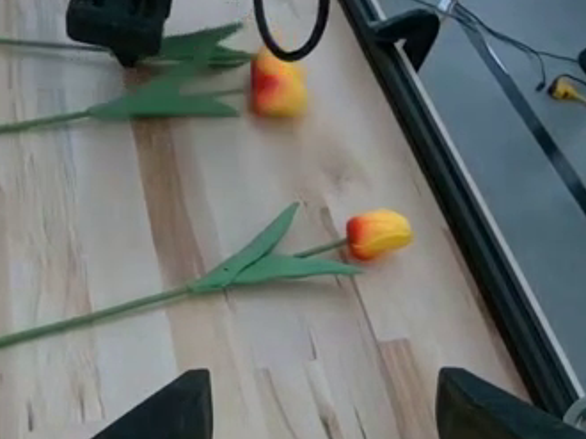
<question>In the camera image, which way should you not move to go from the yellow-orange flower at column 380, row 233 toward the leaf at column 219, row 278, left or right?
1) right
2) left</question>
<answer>1</answer>
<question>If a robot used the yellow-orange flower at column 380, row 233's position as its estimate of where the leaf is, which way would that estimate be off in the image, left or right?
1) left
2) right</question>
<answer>2</answer>
